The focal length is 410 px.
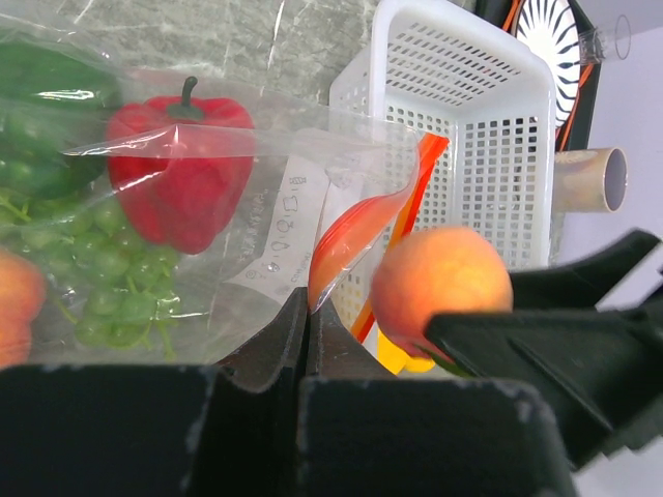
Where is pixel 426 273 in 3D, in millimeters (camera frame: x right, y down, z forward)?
(46, 11, 195)

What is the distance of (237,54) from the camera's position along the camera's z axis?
31.9cm

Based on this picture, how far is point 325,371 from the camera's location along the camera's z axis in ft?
0.253

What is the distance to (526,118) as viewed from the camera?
43.2cm

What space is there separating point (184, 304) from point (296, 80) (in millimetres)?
213

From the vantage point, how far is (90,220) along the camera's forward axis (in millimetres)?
228

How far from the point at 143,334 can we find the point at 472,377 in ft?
0.663

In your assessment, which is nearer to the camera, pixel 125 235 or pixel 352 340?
pixel 352 340

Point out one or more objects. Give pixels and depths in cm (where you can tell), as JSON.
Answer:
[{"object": "white mesh basket", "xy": [497, 124]}, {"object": "zip-top bag", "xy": [260, 222]}, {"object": "red pepper", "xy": [181, 171], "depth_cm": 23.0}, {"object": "orange-red zipper", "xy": [413, 202]}]

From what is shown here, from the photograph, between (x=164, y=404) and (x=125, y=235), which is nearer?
(x=164, y=404)

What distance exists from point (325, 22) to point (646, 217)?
2.017 feet

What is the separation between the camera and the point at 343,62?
38.3cm

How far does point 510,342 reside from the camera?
17.2cm

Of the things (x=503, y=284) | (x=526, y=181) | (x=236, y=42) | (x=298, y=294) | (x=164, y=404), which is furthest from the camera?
(x=526, y=181)

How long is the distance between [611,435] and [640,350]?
0.034 meters

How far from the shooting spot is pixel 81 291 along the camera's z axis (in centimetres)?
23.3

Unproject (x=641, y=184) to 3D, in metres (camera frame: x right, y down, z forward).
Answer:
(0.518, -0.110, 0.667)

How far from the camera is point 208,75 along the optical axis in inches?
12.07
